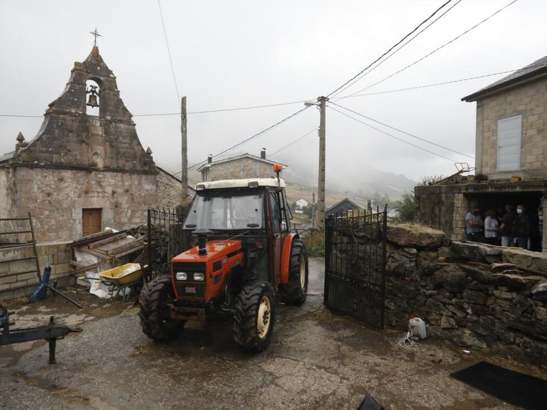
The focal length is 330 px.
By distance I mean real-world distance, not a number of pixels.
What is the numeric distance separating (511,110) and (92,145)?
14.5 metres

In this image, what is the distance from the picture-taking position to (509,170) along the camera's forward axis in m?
11.3

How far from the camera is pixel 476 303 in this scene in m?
4.34

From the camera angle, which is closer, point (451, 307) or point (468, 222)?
point (451, 307)

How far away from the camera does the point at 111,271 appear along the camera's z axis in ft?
23.8

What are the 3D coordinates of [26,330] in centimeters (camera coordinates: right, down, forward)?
(-285, 145, 364)

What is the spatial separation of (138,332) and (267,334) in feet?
7.08

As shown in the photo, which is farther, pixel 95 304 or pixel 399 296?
pixel 95 304

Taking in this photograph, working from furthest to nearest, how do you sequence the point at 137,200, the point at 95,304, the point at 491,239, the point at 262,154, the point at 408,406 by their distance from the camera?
1. the point at 262,154
2. the point at 137,200
3. the point at 491,239
4. the point at 95,304
5. the point at 408,406

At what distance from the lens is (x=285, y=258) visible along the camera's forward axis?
5.68 m

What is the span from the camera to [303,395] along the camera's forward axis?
3.37m

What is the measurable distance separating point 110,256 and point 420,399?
708cm

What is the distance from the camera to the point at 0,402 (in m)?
3.14

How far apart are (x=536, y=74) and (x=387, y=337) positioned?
33.0ft

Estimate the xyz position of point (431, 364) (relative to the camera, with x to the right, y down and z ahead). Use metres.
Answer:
(1.86, 1.90, 4.05)

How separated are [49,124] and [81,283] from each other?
6.67 m

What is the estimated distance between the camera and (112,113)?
12.7m

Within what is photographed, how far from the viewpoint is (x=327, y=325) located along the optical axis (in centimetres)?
546

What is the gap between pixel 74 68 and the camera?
11.9 metres

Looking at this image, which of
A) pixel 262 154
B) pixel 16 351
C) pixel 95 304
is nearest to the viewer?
pixel 16 351

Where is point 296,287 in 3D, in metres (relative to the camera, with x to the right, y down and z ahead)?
(0.40, 1.54, 6.16)

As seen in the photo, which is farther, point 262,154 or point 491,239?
point 262,154

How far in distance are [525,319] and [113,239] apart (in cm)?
851
